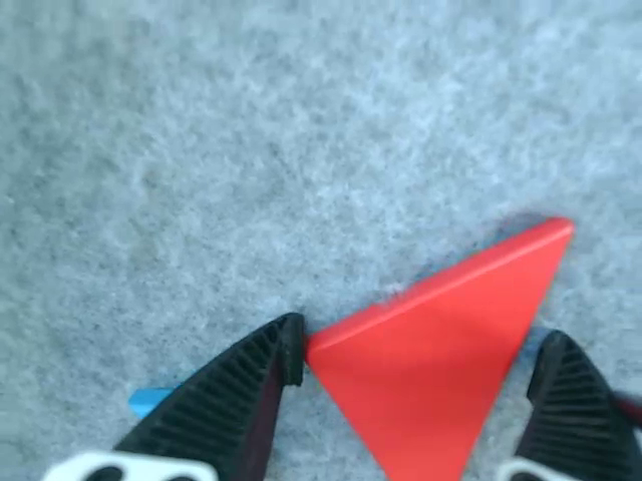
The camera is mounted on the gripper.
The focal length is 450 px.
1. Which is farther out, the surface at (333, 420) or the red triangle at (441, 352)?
surface at (333, 420)
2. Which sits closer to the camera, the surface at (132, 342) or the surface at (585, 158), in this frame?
surface at (585, 158)
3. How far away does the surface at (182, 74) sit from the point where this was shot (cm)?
9.8
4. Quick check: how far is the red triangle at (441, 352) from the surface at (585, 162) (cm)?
5.1
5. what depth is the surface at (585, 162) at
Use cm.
9.5
